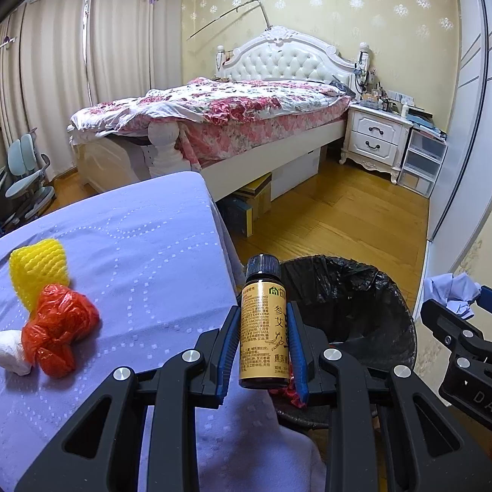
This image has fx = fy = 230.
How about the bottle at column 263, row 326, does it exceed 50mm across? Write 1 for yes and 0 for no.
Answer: 0
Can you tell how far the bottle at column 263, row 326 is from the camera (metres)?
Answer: Roughly 0.100m.
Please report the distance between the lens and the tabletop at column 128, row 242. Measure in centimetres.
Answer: Roughly 21.3cm.
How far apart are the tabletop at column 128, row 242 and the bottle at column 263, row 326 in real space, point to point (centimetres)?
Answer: Roughly 18.5cm.
